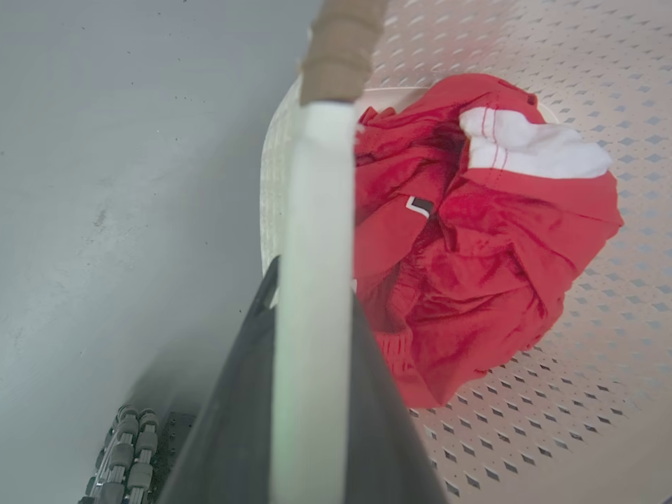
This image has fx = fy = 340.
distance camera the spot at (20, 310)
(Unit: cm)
34.5 centimeters

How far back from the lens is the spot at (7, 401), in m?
0.353 meters

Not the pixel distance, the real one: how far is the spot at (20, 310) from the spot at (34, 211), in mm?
113 millimeters

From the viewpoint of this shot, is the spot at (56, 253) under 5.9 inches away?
no

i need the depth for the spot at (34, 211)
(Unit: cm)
33.0 centimeters

